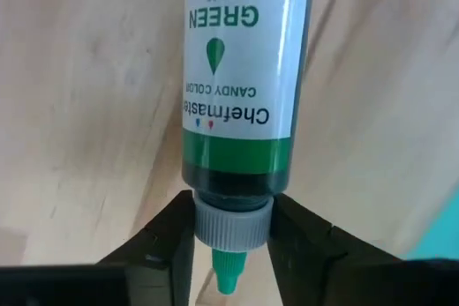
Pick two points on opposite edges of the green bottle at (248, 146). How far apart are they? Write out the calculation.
Real size ≈ 3.3 cm
Edge pixels: (183, 145), (292, 147)
Size in pixels = sqrt((292 - 183)^2 + (147 - 145)^2) = 109 px
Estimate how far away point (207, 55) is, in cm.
7.6
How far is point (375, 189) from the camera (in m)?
0.141
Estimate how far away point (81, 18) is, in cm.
10.6
